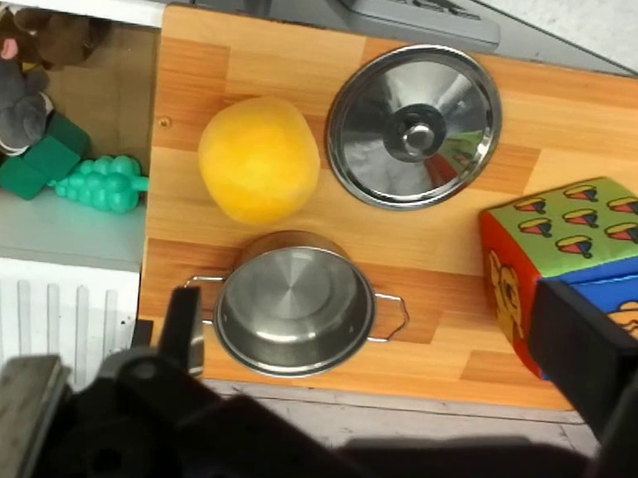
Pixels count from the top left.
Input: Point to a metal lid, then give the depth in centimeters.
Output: x=415, y=128, 33.5 centimetres
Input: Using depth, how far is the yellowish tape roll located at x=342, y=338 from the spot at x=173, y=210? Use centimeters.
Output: There isn't a yellowish tape roll in this view.
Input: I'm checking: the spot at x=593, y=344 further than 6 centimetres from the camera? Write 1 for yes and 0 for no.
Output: 1
